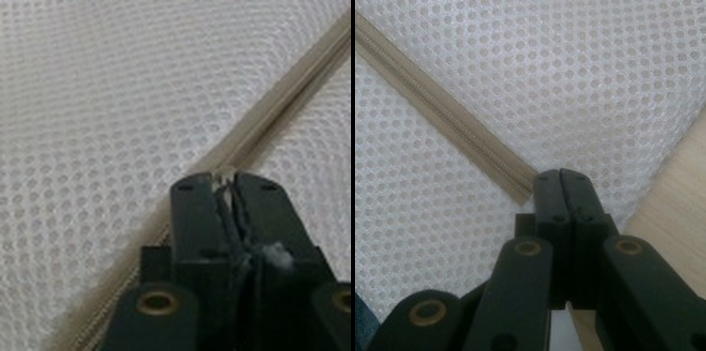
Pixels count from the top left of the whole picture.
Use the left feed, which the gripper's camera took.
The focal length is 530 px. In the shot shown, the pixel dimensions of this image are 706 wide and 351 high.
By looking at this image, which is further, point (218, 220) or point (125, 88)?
point (125, 88)

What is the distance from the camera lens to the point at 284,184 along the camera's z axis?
0.526 feet

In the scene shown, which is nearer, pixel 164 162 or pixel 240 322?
pixel 240 322

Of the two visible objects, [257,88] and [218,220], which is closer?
[218,220]

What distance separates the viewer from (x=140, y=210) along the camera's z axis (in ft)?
0.484

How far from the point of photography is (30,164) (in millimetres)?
158

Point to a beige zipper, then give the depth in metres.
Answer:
[322,71], 0.195 metres

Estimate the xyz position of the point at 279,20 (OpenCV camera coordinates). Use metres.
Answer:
(0.040, -0.060, 0.206)

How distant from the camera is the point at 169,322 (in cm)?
6.8

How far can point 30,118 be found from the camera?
0.559 feet

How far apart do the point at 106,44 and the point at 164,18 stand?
2.7 cm

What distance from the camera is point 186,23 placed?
20.2 centimetres

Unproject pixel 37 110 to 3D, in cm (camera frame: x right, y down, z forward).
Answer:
(-4.5, -2.1, 17.3)

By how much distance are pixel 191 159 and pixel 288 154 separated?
1.20 inches

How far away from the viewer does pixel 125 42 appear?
0.194 metres

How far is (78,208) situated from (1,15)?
0.090 metres

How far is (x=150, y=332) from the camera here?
0.218 ft

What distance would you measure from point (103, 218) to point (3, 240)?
2.8 centimetres
